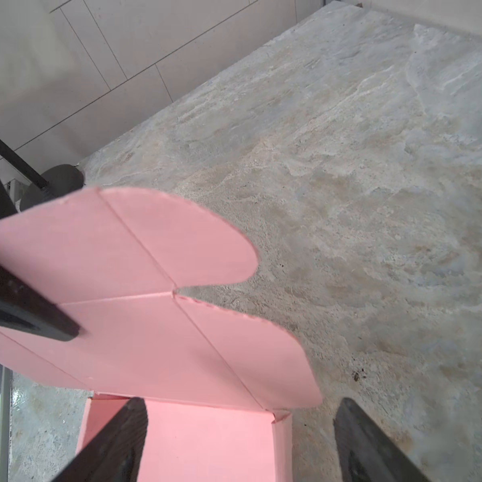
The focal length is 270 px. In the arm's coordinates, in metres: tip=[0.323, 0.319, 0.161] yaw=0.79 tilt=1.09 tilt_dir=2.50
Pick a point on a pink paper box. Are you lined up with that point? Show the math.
Pink paper box: at (107, 250)
Where the gripper would land if it went straight down: (262, 431)
Offset right in the picture ≈ -0.024 m
Offset up in the picture ≈ 0.035 m
Picture right, in the arm's axes = (cos(yaw), sin(yaw)) = (cos(0.79), sin(0.79)) = (0.704, 0.710)
Picture up, in the arm's axes = (-sin(yaw), cos(yaw)) = (-0.710, 0.704)
Move = offset right × picture right + offset up × picture up = -0.024 × (0.704, 0.710) + 0.035 × (-0.710, 0.704) = (-0.042, 0.008) m
Target = tip + move = (0.323, 0.319) + (-0.042, 0.008) = (0.281, 0.327) m
Length of the move = √((-0.042)² + 0.008²) = 0.043 m
Lined up (within 0.02 m)? 0.043 ≥ 0.02, so no
